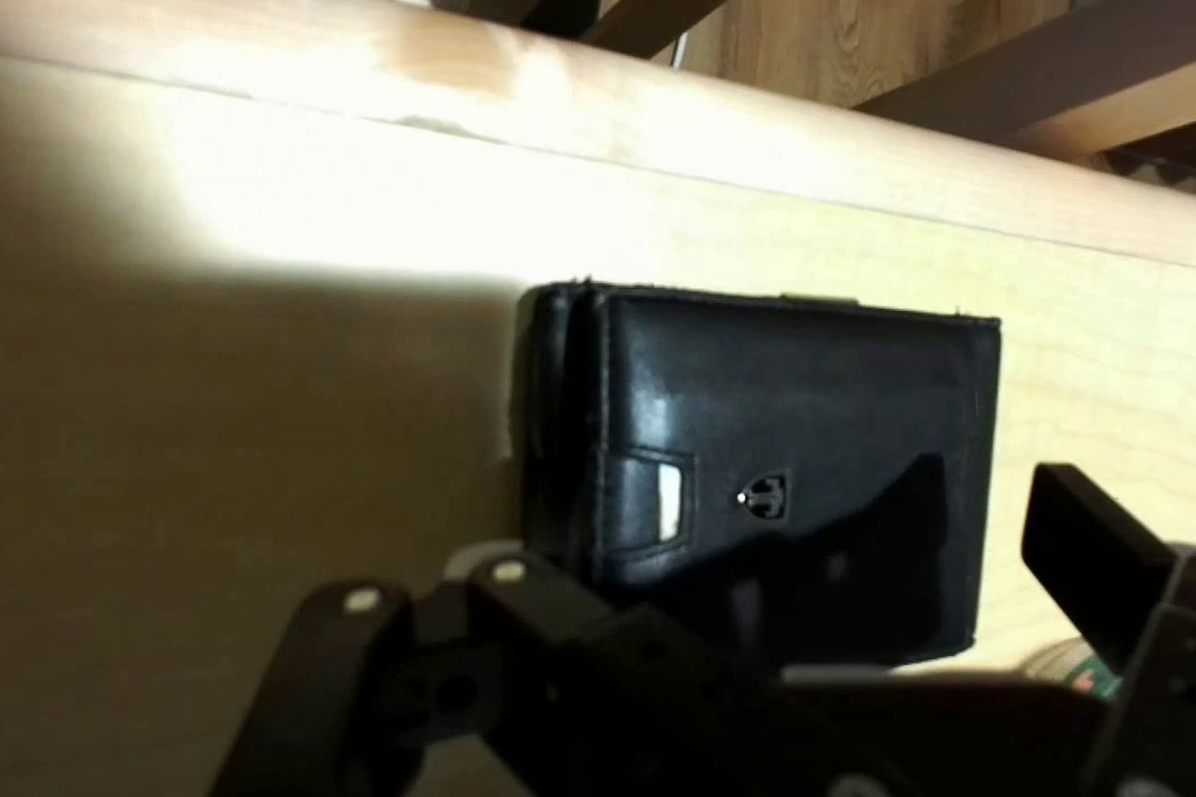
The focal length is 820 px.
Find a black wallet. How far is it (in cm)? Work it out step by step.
Position in the image: (760, 431)
Opposite edges: (739, 651), (765, 298)
Size in pixels = √((765 − 739)² + (651 − 298)²) = 354 px
Real size ≈ 7.4 cm
Distance = focal length × real size / size in pixels = 820 × 7.4 / 354 = 17.1 cm
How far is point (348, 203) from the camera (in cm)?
14.4
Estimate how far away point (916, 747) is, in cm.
8.6
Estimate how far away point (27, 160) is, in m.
0.123
